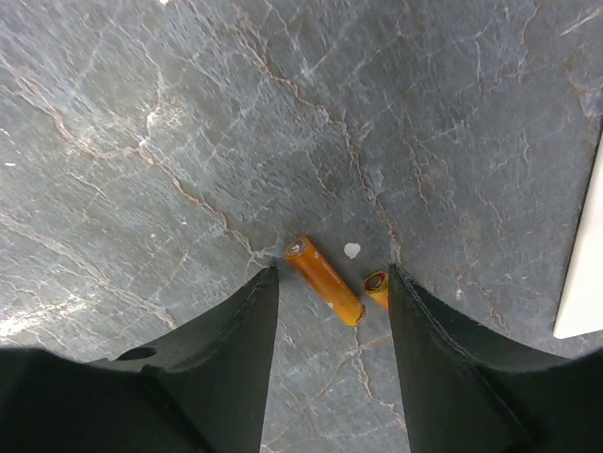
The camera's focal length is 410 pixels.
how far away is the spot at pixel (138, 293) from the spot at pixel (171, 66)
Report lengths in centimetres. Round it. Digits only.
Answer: 8
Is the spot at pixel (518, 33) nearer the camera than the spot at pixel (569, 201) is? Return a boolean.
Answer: true
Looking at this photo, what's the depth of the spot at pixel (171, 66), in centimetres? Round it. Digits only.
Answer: 11
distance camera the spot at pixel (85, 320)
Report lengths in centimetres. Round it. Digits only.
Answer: 16
